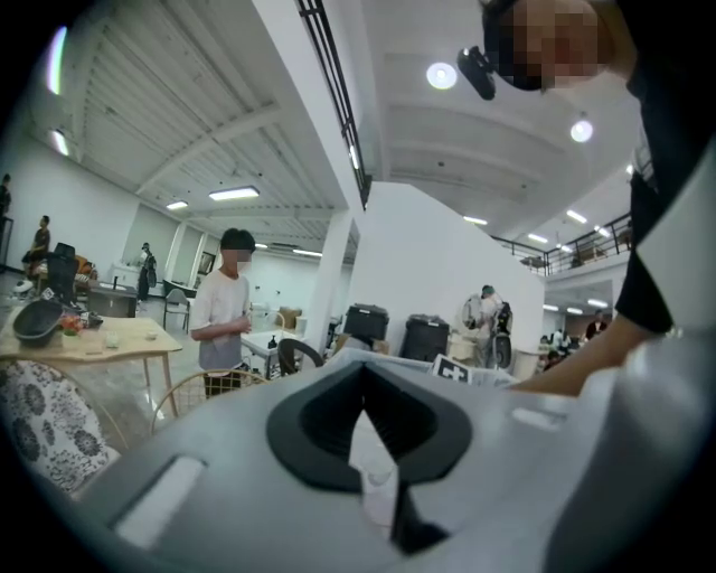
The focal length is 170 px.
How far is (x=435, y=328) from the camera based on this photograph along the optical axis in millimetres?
2042

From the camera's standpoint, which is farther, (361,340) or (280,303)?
(280,303)

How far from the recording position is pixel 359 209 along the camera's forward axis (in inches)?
113.30

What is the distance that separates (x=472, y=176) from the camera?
4872 mm

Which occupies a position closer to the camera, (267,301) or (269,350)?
(269,350)

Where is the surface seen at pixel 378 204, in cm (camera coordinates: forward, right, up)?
(334.3, 38.6, 154.4)

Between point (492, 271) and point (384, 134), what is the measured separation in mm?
4436

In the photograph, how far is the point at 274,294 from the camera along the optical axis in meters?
5.664

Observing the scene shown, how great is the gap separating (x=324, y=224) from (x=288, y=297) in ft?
10.450

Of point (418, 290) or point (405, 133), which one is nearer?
point (418, 290)

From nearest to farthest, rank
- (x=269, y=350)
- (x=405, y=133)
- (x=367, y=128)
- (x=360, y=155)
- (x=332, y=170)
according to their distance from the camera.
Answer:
1. (x=269, y=350)
2. (x=332, y=170)
3. (x=360, y=155)
4. (x=367, y=128)
5. (x=405, y=133)

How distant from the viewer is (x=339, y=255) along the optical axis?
2315 mm

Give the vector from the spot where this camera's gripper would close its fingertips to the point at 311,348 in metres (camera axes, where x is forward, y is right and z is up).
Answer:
(1.388, -0.471, -0.620)

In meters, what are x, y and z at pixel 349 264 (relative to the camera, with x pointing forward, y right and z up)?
(5.916, -0.375, 0.474)

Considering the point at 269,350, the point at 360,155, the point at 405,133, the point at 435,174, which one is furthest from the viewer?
the point at 435,174

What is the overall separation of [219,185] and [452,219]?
14.965 feet

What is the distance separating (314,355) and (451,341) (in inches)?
80.45

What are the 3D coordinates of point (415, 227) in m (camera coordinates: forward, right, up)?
(3.120, 1.079, 0.981)

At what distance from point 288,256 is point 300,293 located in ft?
4.904

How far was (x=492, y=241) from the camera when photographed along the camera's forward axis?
287.9 centimetres

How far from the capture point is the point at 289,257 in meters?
5.881

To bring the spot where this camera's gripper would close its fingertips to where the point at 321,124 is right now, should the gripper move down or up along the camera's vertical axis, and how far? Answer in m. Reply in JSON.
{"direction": "up", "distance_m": 1.390}

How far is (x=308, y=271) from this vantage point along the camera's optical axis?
5692 millimetres

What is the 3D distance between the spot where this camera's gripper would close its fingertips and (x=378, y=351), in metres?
1.645

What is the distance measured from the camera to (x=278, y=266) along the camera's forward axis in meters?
5.868

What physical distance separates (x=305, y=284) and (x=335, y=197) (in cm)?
402.2

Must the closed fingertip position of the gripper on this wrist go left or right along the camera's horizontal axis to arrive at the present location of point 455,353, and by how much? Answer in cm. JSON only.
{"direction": "right", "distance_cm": 147.1}
